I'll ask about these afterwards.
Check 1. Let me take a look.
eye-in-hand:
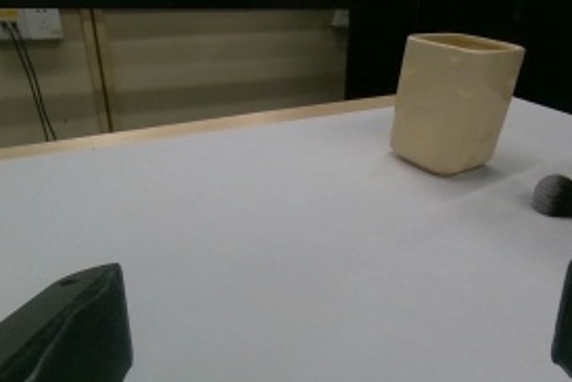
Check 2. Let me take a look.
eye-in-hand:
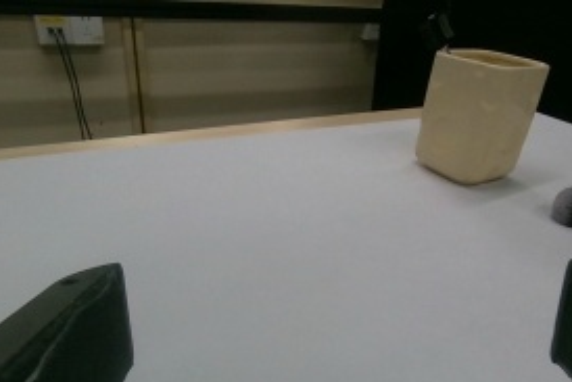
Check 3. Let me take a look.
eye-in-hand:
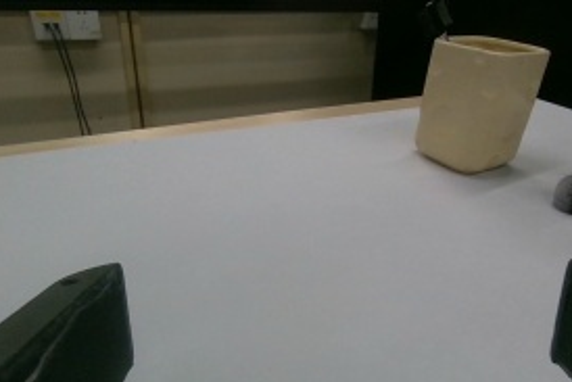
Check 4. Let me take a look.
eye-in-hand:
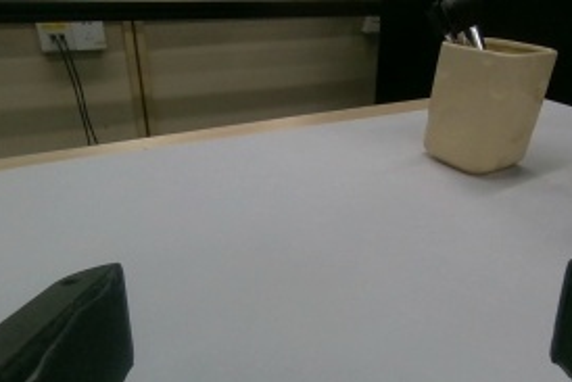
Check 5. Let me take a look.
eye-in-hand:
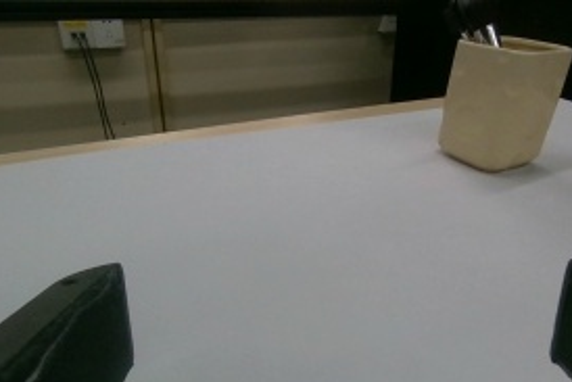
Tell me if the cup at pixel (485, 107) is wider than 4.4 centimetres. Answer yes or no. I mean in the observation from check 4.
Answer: yes
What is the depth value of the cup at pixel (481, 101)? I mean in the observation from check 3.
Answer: 38.5 centimetres
